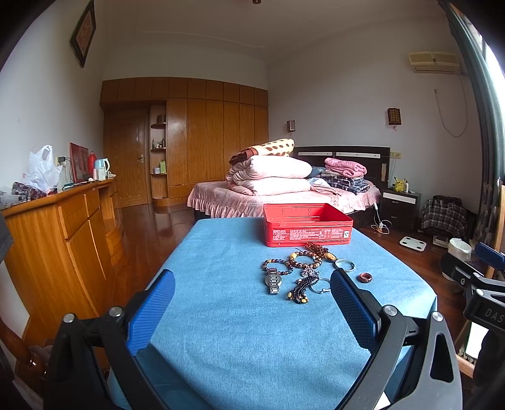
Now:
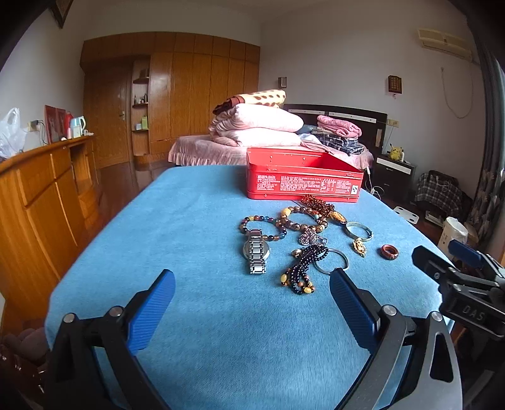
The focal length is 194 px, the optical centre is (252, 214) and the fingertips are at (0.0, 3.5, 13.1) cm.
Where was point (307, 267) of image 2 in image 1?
[304, 289]
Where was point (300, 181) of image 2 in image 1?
[304, 232]
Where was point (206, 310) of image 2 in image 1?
[245, 312]
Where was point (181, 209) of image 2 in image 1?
[218, 255]
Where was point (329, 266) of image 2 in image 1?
[320, 288]
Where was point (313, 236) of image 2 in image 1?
[310, 270]
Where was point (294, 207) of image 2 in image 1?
[299, 252]
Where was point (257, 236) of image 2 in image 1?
[274, 272]
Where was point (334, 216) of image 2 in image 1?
[327, 256]
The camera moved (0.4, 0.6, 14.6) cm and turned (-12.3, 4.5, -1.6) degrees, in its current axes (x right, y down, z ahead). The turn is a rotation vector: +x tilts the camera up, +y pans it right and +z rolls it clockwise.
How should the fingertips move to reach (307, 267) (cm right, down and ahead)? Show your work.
In image 1: (304, 289)
Lens distortion: too large to triangulate
Depth by eye ≈ 20.7 cm
Right of the camera ≈ 6.2 cm
Down from the camera ≈ 5.9 cm
Offset = (right, down, depth) - fingertips = (6.2, 5.9, 20.7) - (0.0, 3.5, 13.1) = (6.2, 2.4, 7.6) cm
Between the fingers? no
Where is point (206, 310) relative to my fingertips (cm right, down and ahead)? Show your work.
In image 1: (245, 312)
Lens distortion: too large to triangulate
Depth by eye ≈ 15.4 cm
Right of the camera ≈ -4.1 cm
Down from the camera ≈ 8.5 cm
Offset = (right, down, depth) - fingertips = (-4.1, 8.5, 15.4) - (0.0, 3.5, 13.1) = (-4.1, 5.0, 2.3) cm
Between the fingers? no
